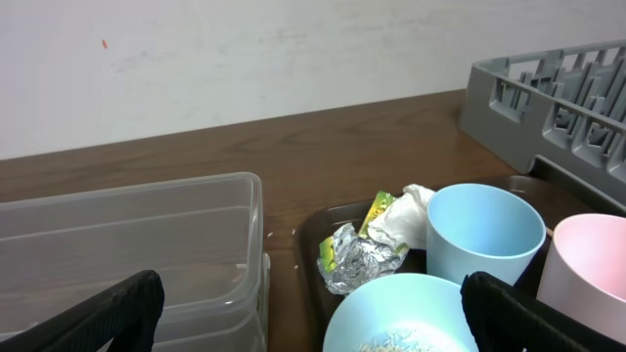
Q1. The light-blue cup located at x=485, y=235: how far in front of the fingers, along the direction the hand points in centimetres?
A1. about 13.8 cm

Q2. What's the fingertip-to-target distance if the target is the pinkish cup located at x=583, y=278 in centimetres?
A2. about 17.1 cm

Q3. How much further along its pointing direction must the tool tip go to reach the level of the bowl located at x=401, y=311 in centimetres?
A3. about 9.0 cm

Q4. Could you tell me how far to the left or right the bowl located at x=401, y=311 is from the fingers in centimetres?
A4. right 6.2 cm

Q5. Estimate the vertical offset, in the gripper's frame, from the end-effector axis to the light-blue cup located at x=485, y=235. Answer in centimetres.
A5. down 8.3 cm

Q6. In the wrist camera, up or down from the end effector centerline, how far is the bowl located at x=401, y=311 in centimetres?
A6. down 11.4 cm

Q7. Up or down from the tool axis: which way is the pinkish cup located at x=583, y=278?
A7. down

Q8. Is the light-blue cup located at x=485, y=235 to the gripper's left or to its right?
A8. right

